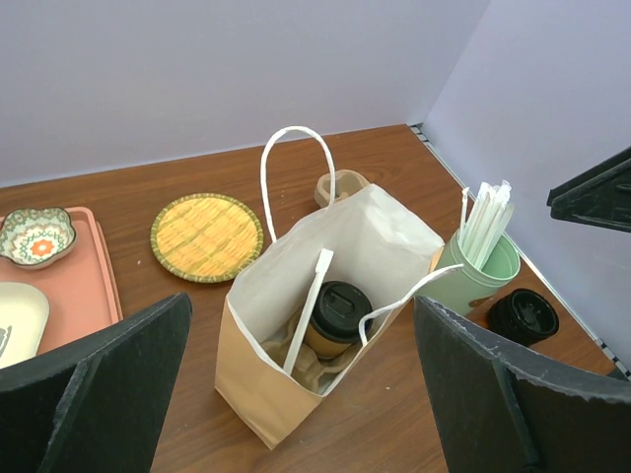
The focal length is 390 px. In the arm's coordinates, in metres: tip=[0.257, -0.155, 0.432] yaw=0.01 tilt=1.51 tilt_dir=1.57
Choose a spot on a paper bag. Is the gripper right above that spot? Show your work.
Paper bag: at (385, 246)
Spot straight below the gripper: (234, 465)
Offset right in the image ≈ 0.136 m
Offset up in the image ≈ 0.205 m
Image right, in the arm's axes = (cos(yaw), sin(yaw)) = (cos(0.01), sin(0.01)) = (1.000, 0.010)
Image up, in the arm's axes = (-sin(yaw), cos(yaw)) = (-0.010, 1.000)
Move = offset right · image right + offset up · image up = 0.136 · (1.000, 0.010) + 0.205 · (-0.010, 1.000) = (0.134, 0.206) m
Target = tip + move = (0.257, -0.155) + (0.134, 0.206) = (0.391, 0.051) m
Distance to move = √(0.134² + 0.206²) = 0.246 m
Lined up (within 0.02 m)? 0.246 ≥ 0.02, so no
